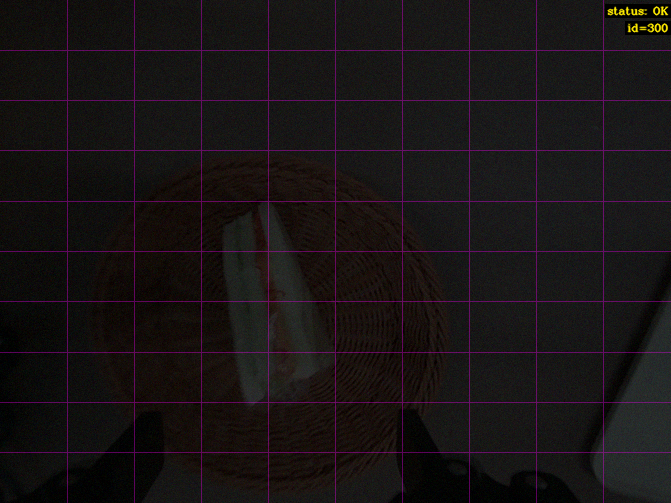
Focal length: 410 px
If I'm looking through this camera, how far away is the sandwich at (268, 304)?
275 millimeters
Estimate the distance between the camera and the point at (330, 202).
320 millimeters
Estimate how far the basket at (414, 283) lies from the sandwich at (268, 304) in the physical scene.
115 millimeters
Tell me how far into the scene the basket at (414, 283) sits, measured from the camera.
318 millimeters
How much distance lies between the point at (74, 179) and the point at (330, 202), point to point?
234 millimeters
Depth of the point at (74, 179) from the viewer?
360 millimeters
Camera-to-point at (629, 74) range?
326 millimeters
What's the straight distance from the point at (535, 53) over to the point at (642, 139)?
115 millimeters
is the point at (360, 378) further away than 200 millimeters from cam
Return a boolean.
true
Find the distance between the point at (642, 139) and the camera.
335 millimeters
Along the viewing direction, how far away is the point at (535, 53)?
325 millimeters
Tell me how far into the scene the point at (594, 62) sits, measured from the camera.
324 millimeters
